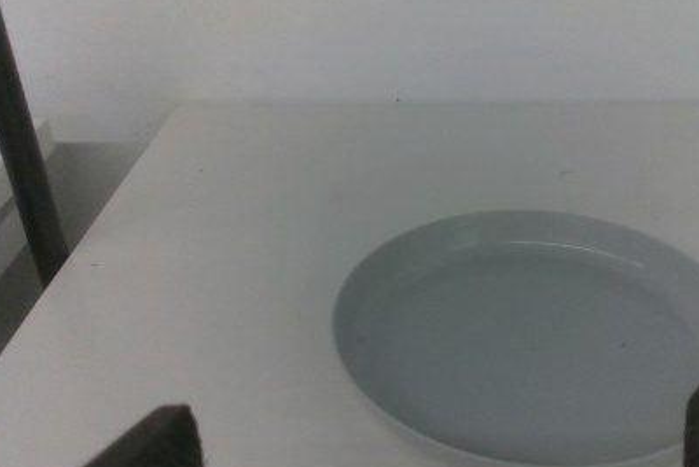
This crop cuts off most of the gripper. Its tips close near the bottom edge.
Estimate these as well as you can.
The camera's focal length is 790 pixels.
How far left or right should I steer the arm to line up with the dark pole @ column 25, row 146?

Left: 20.7cm

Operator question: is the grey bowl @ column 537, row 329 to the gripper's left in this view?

Nope

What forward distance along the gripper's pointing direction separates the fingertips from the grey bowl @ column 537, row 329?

24.6cm

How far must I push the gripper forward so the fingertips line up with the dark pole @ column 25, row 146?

29.5cm

